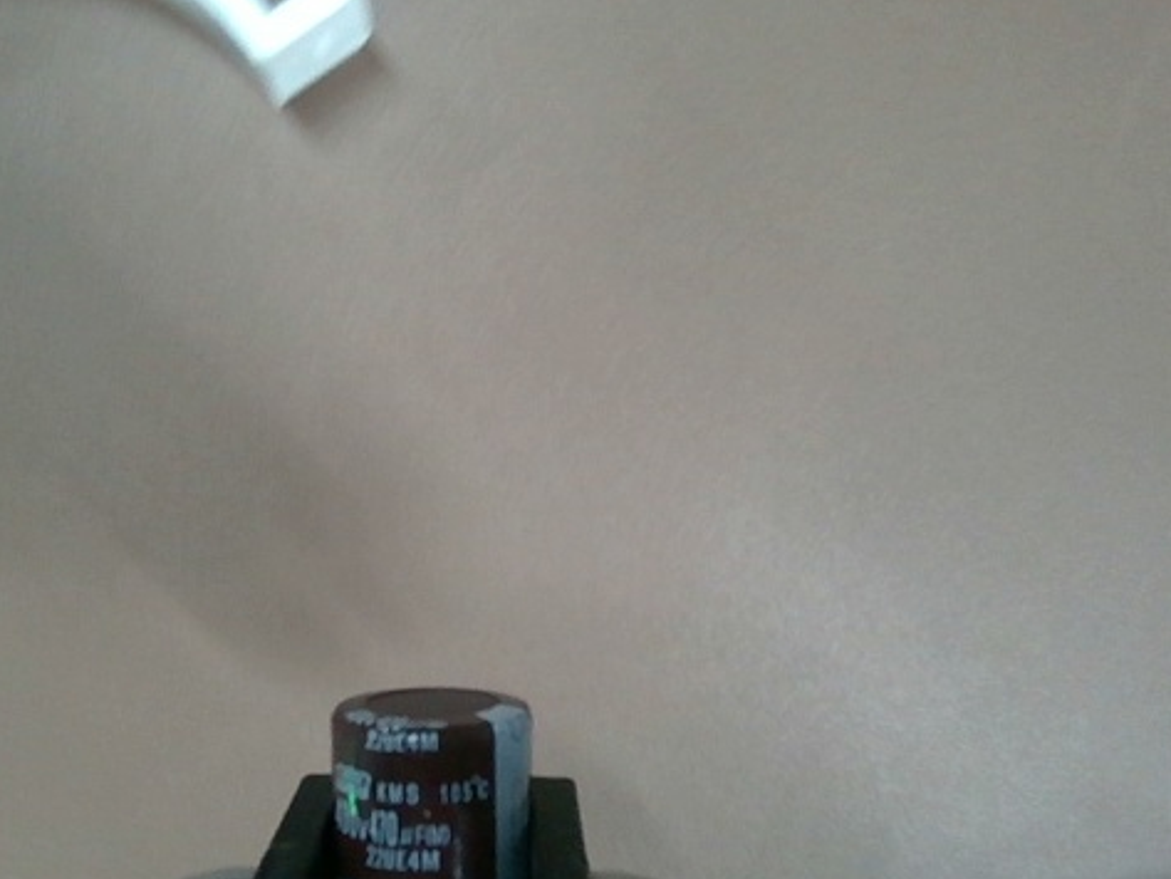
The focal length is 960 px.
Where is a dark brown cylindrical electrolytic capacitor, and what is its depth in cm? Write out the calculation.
Location: (429, 758)
Edges: (337, 872), (528, 872)
Span in pixels = 528 − 337 = 191 px
Actual span ≈ 2.7 cm
Depth = focal length × actual span ÷ span in pixels = 960 × 2.7 ÷ 191 = 13.6 cm
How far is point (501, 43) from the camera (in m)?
0.216
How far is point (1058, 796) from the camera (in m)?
0.245
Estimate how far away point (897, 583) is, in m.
0.236
